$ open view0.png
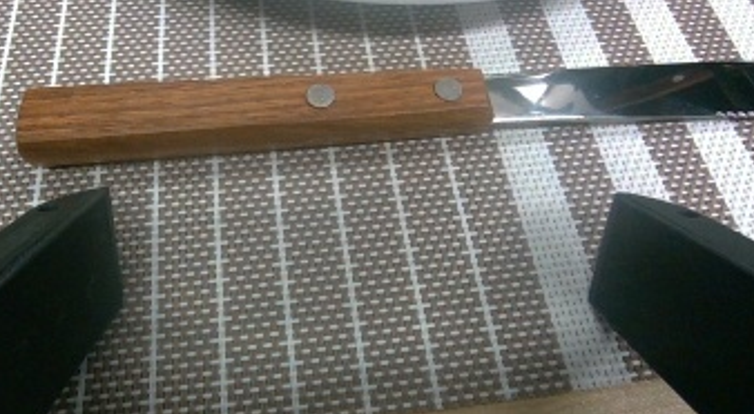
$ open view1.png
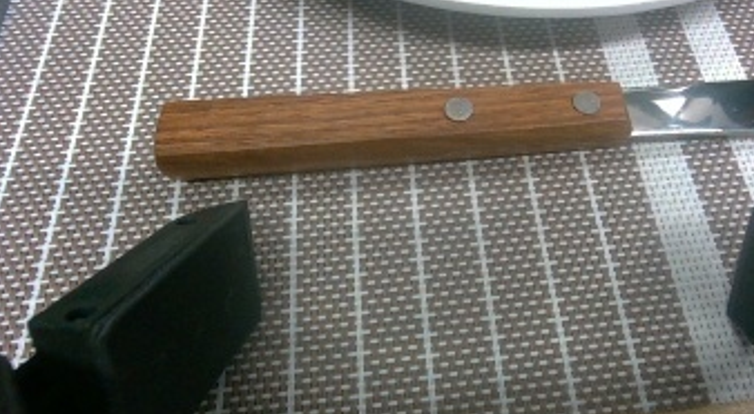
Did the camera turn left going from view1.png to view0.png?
no
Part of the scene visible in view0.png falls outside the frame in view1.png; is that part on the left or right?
right
